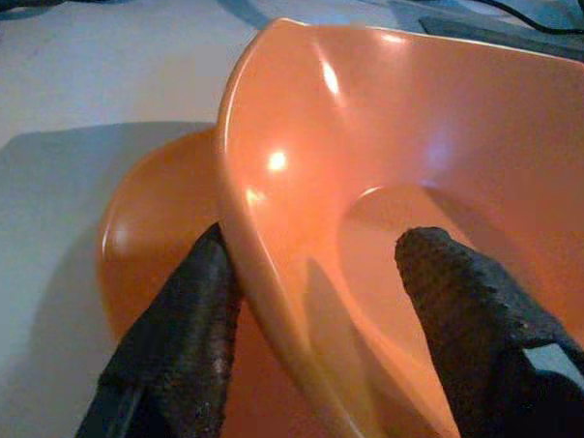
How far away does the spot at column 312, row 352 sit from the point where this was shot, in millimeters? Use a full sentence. Looking through the camera, the spot at column 312, row 352 is about 74 millimeters away.
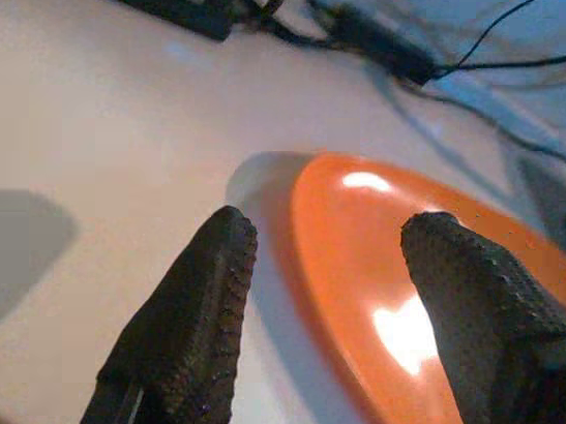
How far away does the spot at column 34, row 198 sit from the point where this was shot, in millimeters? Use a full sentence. Looking through the camera, the spot at column 34, row 198 is about 151 millimeters away.
